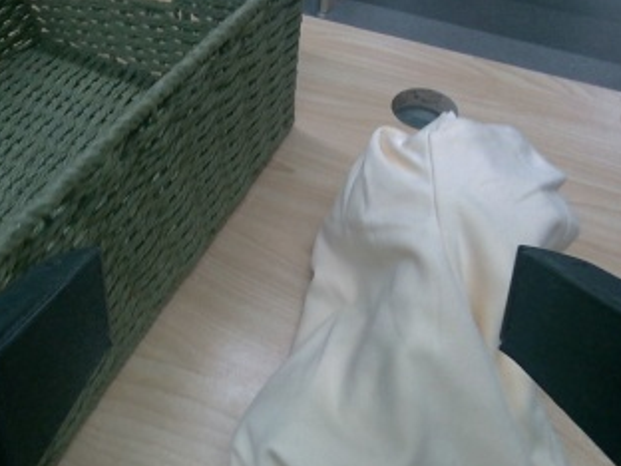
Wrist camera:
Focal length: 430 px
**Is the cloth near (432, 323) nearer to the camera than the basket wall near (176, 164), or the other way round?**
cloth

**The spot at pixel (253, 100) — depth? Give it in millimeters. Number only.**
232

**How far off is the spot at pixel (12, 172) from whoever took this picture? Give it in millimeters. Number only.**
280

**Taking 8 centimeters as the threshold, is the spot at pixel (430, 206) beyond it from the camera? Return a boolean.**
True

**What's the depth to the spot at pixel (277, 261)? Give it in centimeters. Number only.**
25.5

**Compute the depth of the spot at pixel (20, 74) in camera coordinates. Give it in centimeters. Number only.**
33.8

